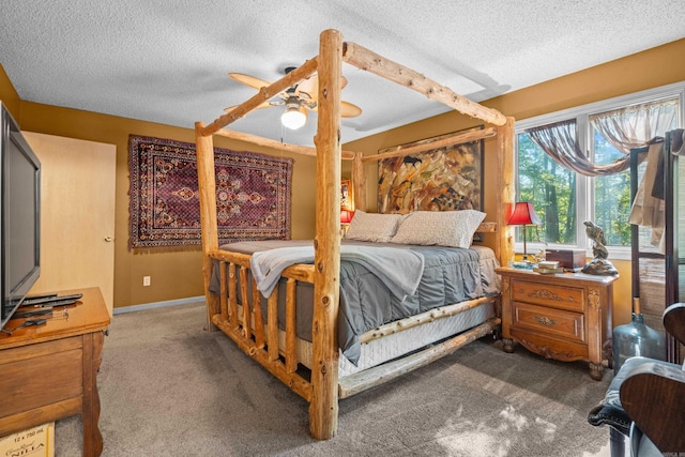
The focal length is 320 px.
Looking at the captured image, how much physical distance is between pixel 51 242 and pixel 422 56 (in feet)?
13.0

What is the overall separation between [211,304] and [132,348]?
0.71 m

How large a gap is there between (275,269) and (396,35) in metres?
1.80

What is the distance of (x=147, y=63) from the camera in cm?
258

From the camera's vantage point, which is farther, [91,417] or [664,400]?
[91,417]

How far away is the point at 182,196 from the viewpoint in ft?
13.7

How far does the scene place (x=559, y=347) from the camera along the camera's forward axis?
2363 mm

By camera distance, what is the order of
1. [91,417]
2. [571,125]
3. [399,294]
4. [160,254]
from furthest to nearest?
1. [160,254]
2. [571,125]
3. [399,294]
4. [91,417]

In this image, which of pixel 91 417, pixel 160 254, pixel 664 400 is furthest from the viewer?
pixel 160 254

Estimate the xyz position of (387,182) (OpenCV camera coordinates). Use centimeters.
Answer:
(63, -63, 438)

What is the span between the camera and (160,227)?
13.3 ft

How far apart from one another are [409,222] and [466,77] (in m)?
1.44

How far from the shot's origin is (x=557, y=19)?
6.71 feet

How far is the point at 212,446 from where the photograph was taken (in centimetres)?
155

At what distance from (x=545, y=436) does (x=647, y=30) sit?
8.78ft

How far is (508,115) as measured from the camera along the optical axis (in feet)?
10.5

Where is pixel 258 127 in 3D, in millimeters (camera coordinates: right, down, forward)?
(-1151, -1379, 4352)

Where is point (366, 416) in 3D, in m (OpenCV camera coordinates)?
(0.14, 1.06, 1.79)

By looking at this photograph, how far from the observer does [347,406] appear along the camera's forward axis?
74.7 inches

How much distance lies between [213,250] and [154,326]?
3.63ft

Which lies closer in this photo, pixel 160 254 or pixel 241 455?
pixel 241 455

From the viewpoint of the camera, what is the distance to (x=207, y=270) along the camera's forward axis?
10.3ft

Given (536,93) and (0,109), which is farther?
(536,93)
